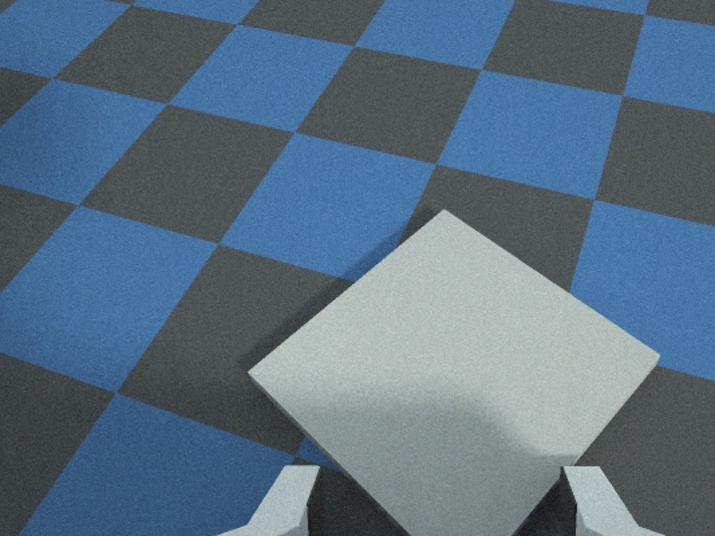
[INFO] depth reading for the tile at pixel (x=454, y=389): 0.160 m
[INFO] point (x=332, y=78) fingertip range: 0.164 m
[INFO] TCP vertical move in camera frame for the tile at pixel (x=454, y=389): up
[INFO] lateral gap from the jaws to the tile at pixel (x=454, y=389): right 0.003 m
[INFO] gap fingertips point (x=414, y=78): 0.158 m
